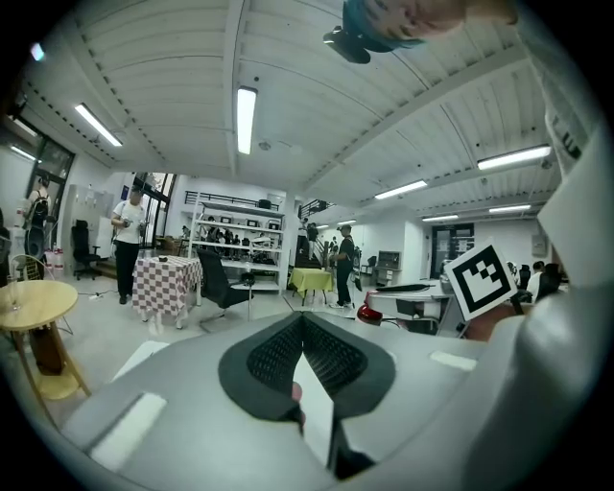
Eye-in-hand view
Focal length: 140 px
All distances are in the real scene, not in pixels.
Operator: Measure how far point (x=388, y=276) and point (x=396, y=280) are from each other. Roughly is fine.
Robot: 0.4 metres
Operator: Measure how far point (x=192, y=268) and point (x=285, y=279) are from each other. Roughly is fine.
Robot: 2.2 metres
Operator: Measure how far point (x=204, y=260) and point (x=206, y=332) are from each other. Roughly is fine.
Robot: 0.9 metres
Operator: How far back from the lens is point (x=258, y=268)? Roughly is fine.
Robot: 3.0 metres
Operator: I'd like the distance from the camera to point (x=396, y=280). Roughly is fine.
Robot: 4.3 metres
